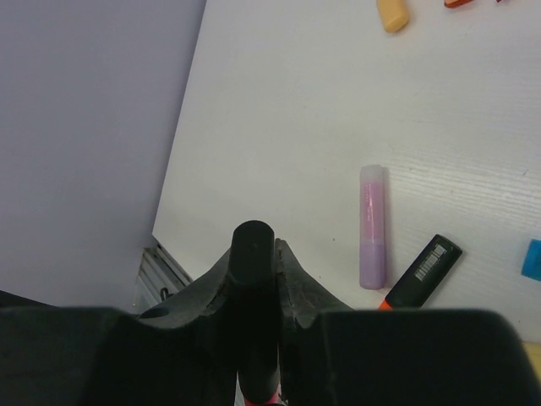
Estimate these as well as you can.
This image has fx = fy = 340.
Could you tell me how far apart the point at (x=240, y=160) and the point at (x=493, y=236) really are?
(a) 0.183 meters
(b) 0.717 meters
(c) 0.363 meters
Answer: c
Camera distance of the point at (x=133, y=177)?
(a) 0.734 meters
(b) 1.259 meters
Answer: a
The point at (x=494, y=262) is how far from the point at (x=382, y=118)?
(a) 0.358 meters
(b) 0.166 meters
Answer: b
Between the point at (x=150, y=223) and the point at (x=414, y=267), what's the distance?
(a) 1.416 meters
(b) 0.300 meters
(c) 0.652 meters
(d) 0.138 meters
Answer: c
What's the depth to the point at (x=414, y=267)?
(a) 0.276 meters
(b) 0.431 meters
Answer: a
